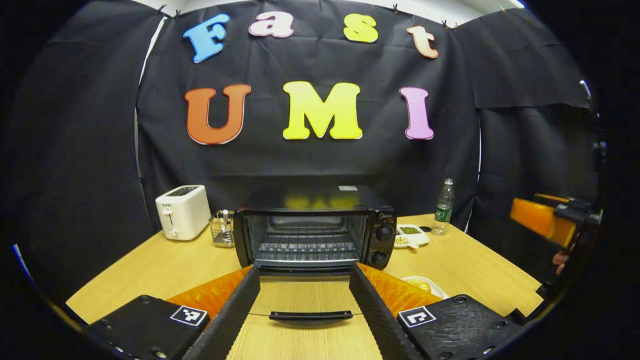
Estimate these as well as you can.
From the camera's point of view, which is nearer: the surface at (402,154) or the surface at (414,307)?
surface at (414,307)
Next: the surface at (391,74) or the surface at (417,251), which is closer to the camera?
surface at (417,251)
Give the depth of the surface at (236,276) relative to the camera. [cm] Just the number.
11.8
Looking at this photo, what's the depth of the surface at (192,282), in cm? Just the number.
34.5
